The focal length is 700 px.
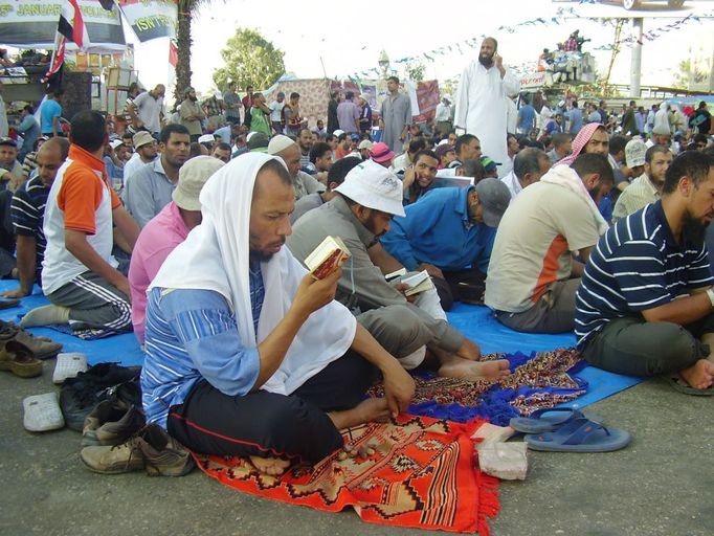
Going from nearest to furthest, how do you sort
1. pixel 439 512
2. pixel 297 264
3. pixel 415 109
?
pixel 439 512, pixel 297 264, pixel 415 109

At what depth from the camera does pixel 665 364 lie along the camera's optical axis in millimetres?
3412

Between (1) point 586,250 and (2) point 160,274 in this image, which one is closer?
(2) point 160,274

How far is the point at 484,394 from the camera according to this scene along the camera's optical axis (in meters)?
3.44

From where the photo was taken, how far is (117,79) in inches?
625

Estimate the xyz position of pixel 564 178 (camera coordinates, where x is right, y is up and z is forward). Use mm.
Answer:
(1299, 560, 4367)

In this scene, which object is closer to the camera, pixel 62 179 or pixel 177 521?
pixel 177 521

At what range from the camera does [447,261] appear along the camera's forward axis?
518 cm

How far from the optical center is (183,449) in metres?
2.62

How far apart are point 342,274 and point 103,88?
14.5m

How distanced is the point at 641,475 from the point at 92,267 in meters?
3.36

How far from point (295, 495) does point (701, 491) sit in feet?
4.73

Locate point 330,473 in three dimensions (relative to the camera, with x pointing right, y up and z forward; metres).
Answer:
(-0.10, -0.75, 2.55)

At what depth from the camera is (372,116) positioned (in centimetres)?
1859

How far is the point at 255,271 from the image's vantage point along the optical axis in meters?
2.64

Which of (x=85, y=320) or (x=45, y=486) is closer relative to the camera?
(x=45, y=486)

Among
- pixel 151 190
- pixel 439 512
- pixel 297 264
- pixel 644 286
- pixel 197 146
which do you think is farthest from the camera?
pixel 197 146

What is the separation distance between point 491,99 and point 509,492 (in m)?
6.26

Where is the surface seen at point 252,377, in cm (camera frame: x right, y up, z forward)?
(-35, -37, 236)

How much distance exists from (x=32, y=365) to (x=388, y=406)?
6.52 ft

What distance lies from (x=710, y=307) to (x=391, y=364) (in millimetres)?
1715

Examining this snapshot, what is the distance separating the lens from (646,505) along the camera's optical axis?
2.40 m

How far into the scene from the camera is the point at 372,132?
60.0ft
